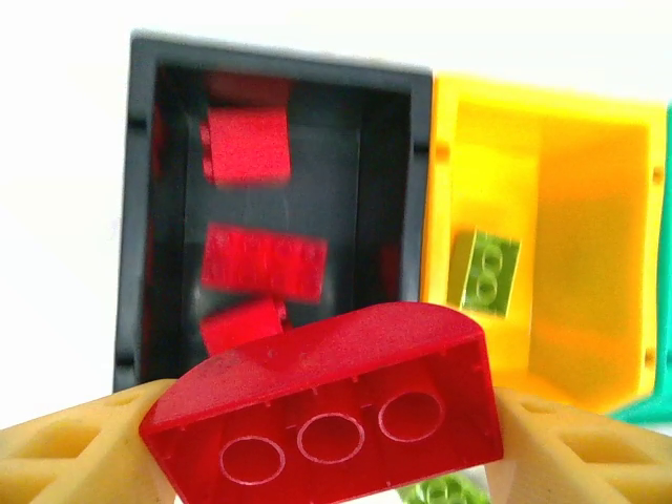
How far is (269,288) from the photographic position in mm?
217

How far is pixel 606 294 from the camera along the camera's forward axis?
21.5 cm

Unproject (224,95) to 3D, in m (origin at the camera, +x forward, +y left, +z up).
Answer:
(0.187, 0.048, 0.073)

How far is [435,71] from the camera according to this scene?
25.6cm

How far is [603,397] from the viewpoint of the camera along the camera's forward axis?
214 millimetres

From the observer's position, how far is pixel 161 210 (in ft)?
0.571

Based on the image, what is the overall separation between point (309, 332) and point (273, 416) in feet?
0.068

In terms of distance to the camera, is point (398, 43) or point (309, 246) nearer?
point (309, 246)

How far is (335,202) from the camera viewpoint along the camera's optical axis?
244 mm

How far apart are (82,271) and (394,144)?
17.8cm

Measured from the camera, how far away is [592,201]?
0.225 m

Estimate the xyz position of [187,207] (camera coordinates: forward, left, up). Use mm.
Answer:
(230, 79, 27)

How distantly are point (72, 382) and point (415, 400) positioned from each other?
21.3cm

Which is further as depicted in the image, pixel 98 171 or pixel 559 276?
pixel 559 276

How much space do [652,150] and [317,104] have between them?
0.526ft

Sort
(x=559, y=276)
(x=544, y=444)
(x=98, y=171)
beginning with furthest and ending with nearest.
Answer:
(x=559, y=276)
(x=98, y=171)
(x=544, y=444)

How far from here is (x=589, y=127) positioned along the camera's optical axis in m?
0.199

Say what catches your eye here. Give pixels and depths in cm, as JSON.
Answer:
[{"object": "orange bin", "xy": [558, 189], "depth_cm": 25.0}, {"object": "black bin", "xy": [142, 210], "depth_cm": 15.4}, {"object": "red brick", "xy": [326, 405], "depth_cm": 7.9}, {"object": "lime brick", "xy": [485, 271], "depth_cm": 23.9}]
